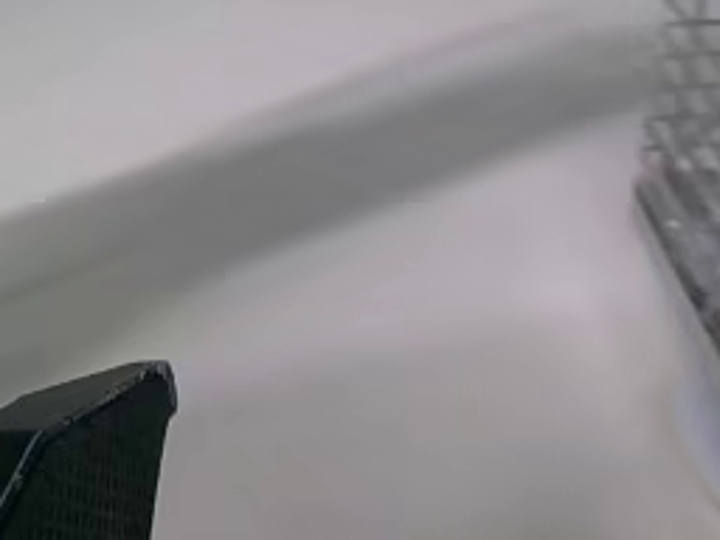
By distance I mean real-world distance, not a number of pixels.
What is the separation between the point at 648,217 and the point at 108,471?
0.967 feet

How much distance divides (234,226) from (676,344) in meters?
0.151

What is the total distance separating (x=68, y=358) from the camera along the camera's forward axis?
1.059 feet

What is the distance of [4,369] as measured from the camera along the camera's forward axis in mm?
318

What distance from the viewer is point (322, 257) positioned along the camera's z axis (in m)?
0.366

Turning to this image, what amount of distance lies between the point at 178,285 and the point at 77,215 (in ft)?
0.186

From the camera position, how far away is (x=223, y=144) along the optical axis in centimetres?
42.7

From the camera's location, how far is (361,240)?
0.375 metres

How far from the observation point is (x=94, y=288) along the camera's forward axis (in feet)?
1.152

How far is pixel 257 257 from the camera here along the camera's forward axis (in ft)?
1.199

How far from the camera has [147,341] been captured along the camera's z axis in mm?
329

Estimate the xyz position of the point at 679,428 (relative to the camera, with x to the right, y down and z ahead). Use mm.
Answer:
(87, 44, 300)

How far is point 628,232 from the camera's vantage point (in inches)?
15.14

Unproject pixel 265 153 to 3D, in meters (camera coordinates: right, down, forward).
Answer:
(-0.035, -0.044, 0.423)

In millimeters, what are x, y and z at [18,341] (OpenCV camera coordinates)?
(-101, 21, 329)
